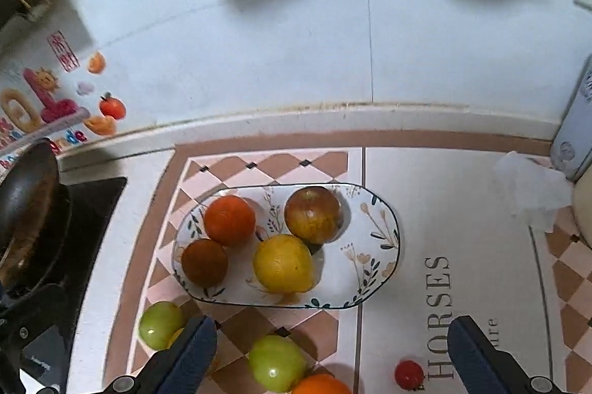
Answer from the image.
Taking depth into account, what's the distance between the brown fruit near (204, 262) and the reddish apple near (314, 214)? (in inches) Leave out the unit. 5.1
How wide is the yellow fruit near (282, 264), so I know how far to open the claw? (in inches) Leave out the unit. 2.4
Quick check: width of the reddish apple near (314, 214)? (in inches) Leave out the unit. 2.5
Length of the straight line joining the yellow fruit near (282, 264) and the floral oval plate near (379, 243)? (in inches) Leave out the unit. 4.5
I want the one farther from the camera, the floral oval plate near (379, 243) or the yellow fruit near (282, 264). floral oval plate
